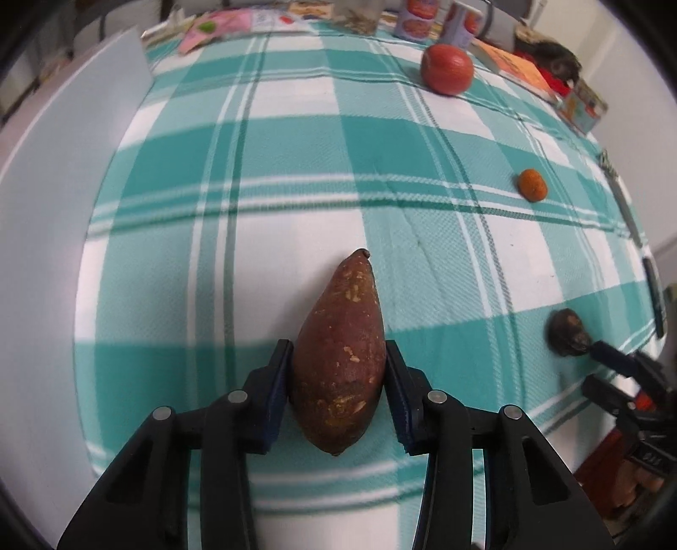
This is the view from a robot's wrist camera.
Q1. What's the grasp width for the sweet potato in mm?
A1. around 36 millimetres

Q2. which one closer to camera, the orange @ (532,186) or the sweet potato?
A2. the sweet potato

